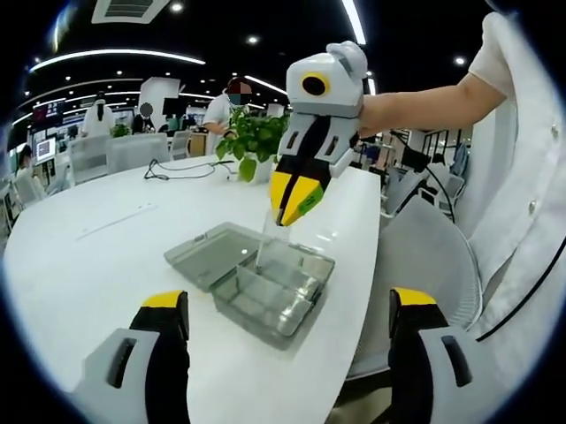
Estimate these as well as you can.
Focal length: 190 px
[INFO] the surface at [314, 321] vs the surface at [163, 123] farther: The surface at [163, 123]
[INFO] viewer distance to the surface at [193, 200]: 51 cm
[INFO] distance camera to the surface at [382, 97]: 20 cm
